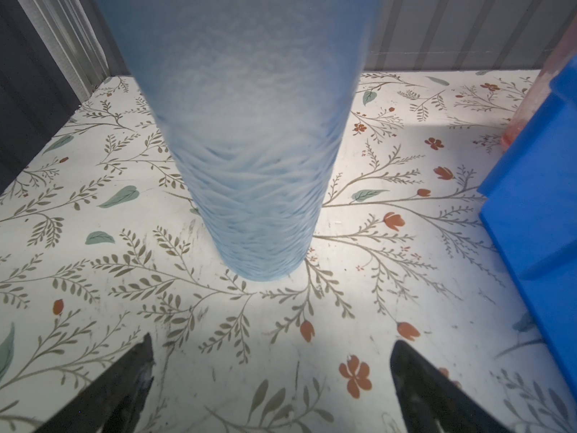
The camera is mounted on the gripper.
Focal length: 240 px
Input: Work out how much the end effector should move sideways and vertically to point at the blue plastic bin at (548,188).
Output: 6.2 in right and 1.6 in up.
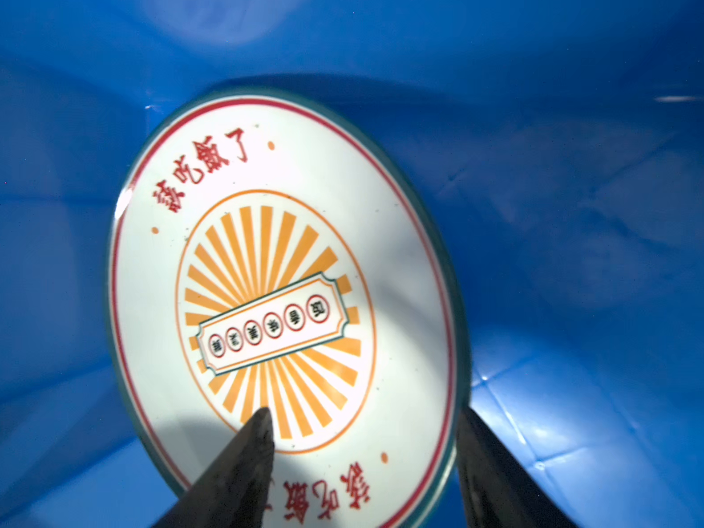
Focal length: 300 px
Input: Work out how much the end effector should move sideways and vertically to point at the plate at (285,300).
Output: 1.4 in left and 0.3 in up.
